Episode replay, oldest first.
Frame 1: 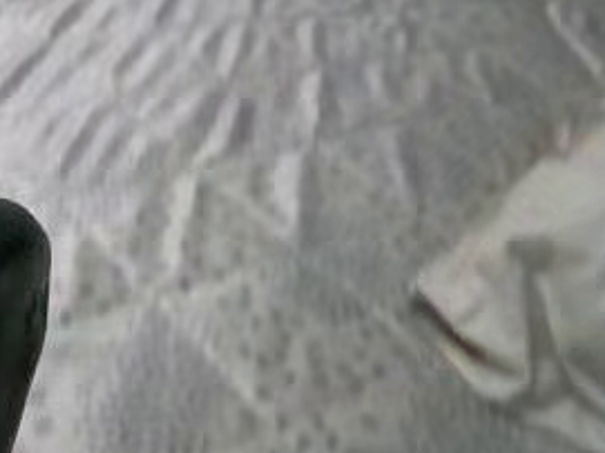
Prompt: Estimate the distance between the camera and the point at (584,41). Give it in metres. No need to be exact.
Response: 0.93 meters.

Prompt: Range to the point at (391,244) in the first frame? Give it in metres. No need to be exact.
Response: 0.55 meters.

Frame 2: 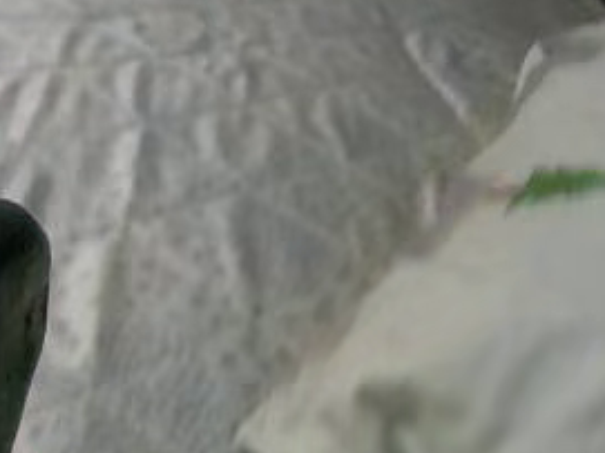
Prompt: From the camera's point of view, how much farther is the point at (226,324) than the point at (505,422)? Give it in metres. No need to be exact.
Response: 0.15 meters.

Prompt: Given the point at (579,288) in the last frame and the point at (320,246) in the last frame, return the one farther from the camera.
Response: The point at (320,246) in the last frame.

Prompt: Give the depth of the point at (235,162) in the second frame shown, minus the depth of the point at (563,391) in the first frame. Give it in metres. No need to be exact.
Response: 0.16 meters.

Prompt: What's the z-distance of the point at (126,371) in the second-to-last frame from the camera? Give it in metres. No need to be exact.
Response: 0.41 meters.

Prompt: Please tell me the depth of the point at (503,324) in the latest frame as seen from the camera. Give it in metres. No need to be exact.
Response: 0.32 meters.

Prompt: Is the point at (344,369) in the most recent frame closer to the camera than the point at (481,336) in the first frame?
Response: Yes.

